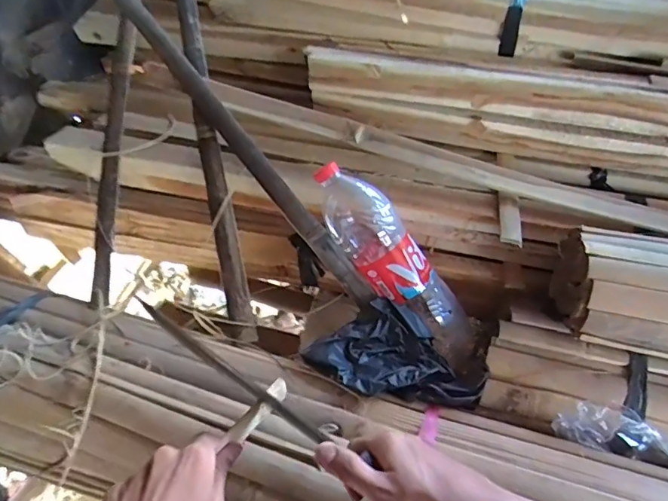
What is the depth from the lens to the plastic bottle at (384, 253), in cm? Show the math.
Opposite edges: (322, 166), (466, 362)
True size across the view ≈ 32.6 cm
Apparent size = √((466 - 322)² + (362 - 166)²) = 243 px
Focal length ≈ 470 px
Distance from the camera = focal length · true size / apparent size = 470 · 32.6 / 243 = 63.1 cm
